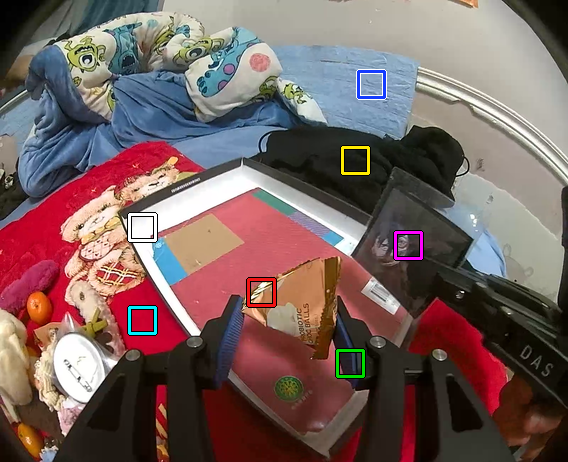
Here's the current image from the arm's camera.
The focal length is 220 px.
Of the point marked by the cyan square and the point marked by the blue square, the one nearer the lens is the point marked by the cyan square.
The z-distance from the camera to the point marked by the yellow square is 30.7 centimeters.
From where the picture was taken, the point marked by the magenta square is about 12.2 centimeters away.
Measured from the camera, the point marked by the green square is 7.3 centimeters away.
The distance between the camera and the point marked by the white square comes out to 22.6 centimeters.
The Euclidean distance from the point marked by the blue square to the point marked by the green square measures 84.1 centimeters.
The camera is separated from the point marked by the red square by 11.3 centimeters.
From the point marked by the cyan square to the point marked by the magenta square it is 22.1 centimeters.
